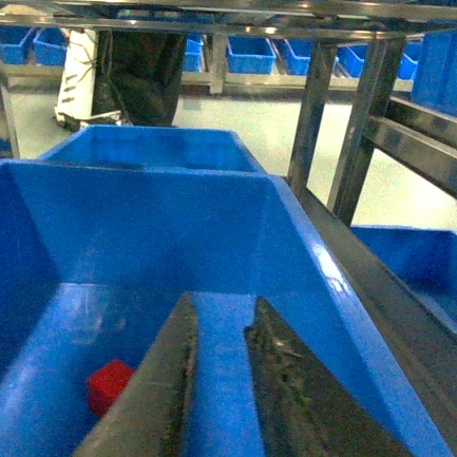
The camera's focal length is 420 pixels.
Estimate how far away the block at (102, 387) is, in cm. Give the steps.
Physical size ≈ 4.8 cm
Endpoints: (89, 406), (122, 362)
Apparent size = √((122 - 89)² + (406 - 362)²) = 55 px
Distance = focal length × physical size / apparent size = 420 × 4.8 / 55 = 36.7 cm
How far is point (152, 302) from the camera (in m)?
0.547
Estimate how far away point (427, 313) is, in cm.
47.9
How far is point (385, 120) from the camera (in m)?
0.800
